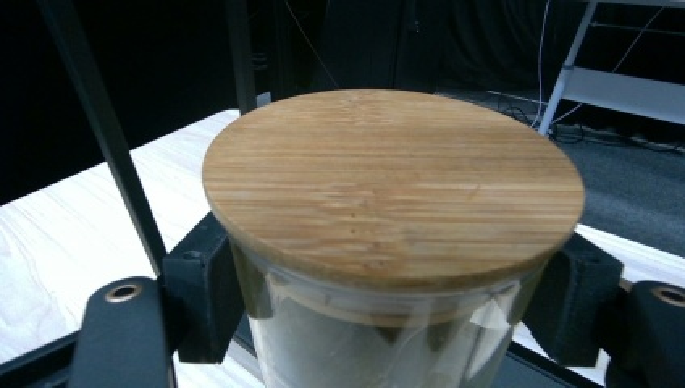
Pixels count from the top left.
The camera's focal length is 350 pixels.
When you look at this picture and think about how far things are from the camera, which would you say is nearer, the jar at pixel (393,183) or the point at (398,55)?
A. the point at (398,55) B. the jar at pixel (393,183)
B
is the point at (110,47) further away than 40 centimeters from cam
A. Yes B. No
A
Let me check the distance from the point at (398,55) to the jar at pixel (393,183).
A. 78.0 centimeters B. 159.6 centimeters
B
Say the depth of the point at (458,231).
A. 3.5 centimeters B. 5.2 centimeters
B
In three-dimensional space, how far apart are the point at (680,186) and the point at (110,47)?
A. 399.1 centimeters B. 222.1 centimeters
B
Let me know the depth of the point at (575,359).
A. 3.4 centimeters B. 7.2 centimeters
B
What is the depth value of the point at (207,325)?
A. 6.9 centimeters B. 1.7 centimeters C. 14.2 centimeters D. 3.4 centimeters
A
